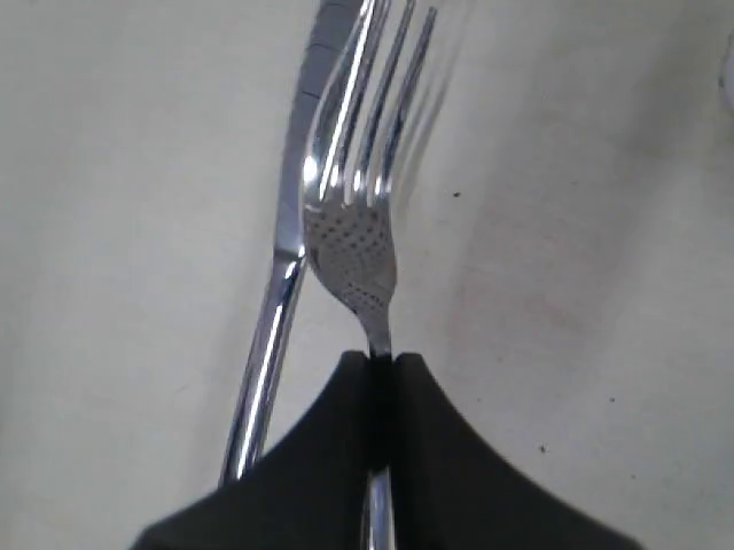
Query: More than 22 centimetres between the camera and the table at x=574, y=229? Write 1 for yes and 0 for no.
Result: 0
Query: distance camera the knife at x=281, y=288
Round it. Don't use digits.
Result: Nineteen centimetres.
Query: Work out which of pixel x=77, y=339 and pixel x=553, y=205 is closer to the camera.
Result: Pixel x=553, y=205.
